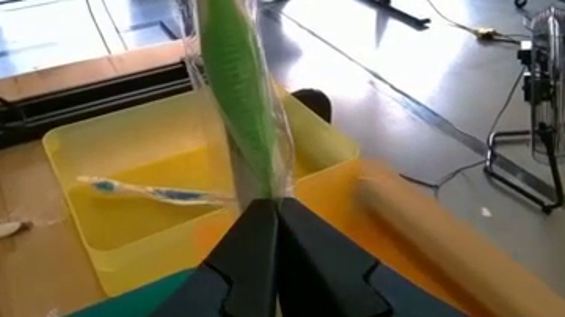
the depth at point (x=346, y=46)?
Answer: 2.8 m
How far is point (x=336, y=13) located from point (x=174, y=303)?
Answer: 3.3 m
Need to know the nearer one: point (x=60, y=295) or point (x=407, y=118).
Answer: point (x=60, y=295)
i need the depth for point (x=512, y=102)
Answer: 2.4 m
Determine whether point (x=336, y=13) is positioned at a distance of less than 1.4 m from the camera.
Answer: no
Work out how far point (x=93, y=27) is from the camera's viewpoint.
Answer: 2.9 m
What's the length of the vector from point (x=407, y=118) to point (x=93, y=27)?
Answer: 1.9 m
